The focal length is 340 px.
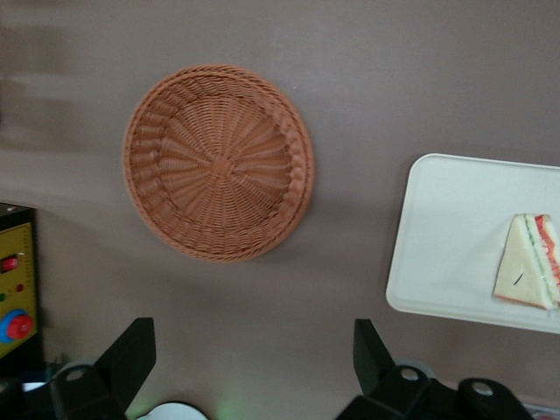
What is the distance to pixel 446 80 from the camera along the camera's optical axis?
1.603 ft

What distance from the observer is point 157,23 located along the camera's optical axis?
515 millimetres

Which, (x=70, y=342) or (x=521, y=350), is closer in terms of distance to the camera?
(x=521, y=350)

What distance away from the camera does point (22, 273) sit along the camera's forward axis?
0.603m

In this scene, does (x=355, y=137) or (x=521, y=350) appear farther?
(x=521, y=350)

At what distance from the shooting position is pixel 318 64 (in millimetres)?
503

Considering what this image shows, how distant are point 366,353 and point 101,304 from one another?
2.174 feet

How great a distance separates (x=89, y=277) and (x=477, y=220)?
27.08 inches

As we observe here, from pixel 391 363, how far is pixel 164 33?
0.564 metres

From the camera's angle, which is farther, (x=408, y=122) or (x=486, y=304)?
(x=486, y=304)

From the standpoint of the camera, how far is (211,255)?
542 mm

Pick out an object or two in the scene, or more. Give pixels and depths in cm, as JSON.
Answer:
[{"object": "cream tray", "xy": [446, 237], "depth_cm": 54.0}, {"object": "sandwich", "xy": [528, 273], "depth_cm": 53.8}, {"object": "reddish-brown wicker basket", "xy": [219, 162], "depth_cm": 54.2}]

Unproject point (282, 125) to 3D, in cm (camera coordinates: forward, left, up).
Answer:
(50.8, 0.0, 13.3)

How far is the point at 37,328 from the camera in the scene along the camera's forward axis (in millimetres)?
664

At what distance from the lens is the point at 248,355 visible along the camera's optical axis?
0.639 metres

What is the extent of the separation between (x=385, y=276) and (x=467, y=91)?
0.310 meters

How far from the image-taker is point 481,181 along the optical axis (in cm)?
51.3

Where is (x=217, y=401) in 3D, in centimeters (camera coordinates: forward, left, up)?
(67.4, 13.0, -37.3)
